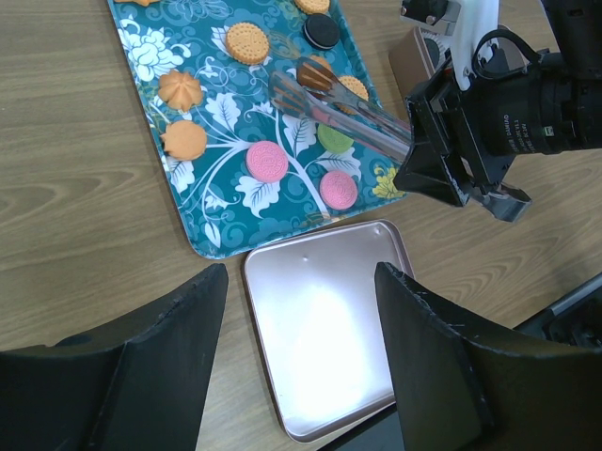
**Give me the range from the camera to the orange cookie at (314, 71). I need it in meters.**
about 0.364 m

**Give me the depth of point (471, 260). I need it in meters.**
about 0.466 m

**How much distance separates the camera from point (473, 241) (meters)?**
about 0.475 m

